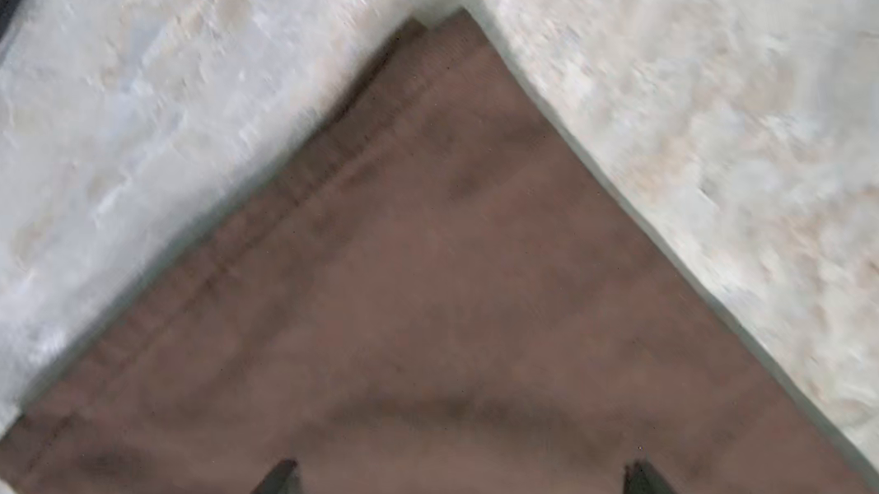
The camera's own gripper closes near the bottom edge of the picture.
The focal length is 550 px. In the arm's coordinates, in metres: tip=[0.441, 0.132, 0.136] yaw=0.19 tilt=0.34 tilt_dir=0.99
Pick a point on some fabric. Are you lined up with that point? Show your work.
Fabric: at (433, 325)
Where the gripper would land: (380, 240)
Gap right in the image ~ 0.020 m
Gap up in the image ~ -0.038 m
Image right, in the arm's axes = (cos(yaw), sin(yaw)) = (cos(0.19), sin(0.19)) = (0.982, 0.189)
Image up, in the arm's axes = (-sin(yaw), cos(yaw)) = (-0.189, 0.982)
Move = gap right * image right + gap up * image up = 0.020 * (0.982, 0.189) + (-0.038) * (-0.189, 0.982) = (0.027, -0.034) m
New position = tip + move = (0.441, 0.132) + (0.027, -0.034) = (0.468, 0.098) m
Distance to move = sqrt(0.027**2 + (-0.034)**2) = 0.043 m
Lined up (within 0.02 m)? 0.043 >= 0.02, so no
